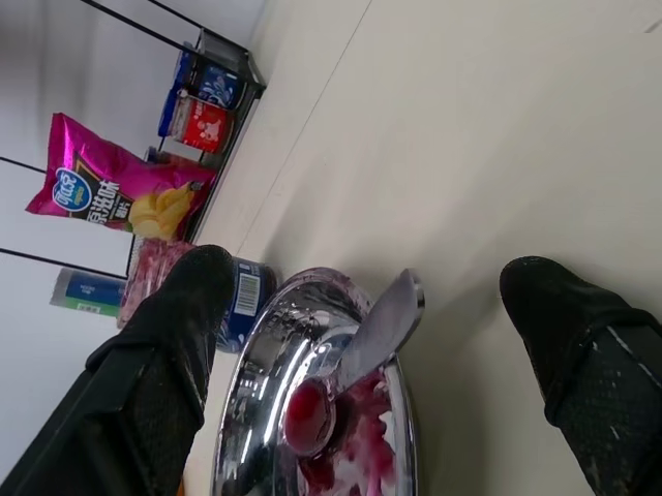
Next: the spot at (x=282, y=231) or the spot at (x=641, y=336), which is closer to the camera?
The spot at (x=641, y=336)
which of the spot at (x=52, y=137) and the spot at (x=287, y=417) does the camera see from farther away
The spot at (x=52, y=137)
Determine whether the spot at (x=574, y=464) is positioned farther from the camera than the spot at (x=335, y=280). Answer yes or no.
No
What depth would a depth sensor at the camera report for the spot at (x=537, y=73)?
12.0 cm
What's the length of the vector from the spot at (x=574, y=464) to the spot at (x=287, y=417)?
12.4 cm
